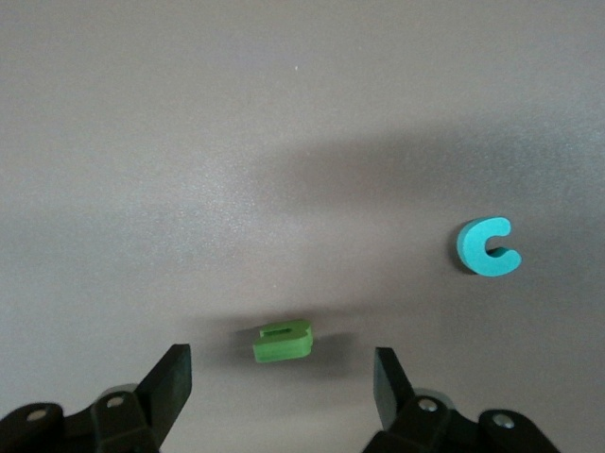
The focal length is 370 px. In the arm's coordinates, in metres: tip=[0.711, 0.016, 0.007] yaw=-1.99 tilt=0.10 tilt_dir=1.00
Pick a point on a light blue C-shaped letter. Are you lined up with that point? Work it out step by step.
Light blue C-shaped letter: pixel (498, 261)
Where the gripper would land: (285, 360)
Gap right in the image ~ 0.093 m
Gap up in the image ~ 0.048 m
Image right, in the arm's axes = (cos(yaw), sin(yaw)) = (cos(-1.99), sin(-1.99)) = (-0.407, -0.913)
Image up, in the arm's axes = (-sin(yaw), cos(yaw)) = (0.913, -0.407)
Move = gap right * image right + gap up * image up = 0.093 * (-0.407, -0.913) + 0.048 * (0.913, -0.407) = (0.006, -0.104) m
New position = tip + move = (0.711, 0.016) + (0.006, -0.104) = (0.717, -0.088) m
Distance to move = sqrt(0.006**2 + (-0.104)**2) = 0.104 m
Lined up (within 0.02 m)? 0.104 >= 0.02, so no
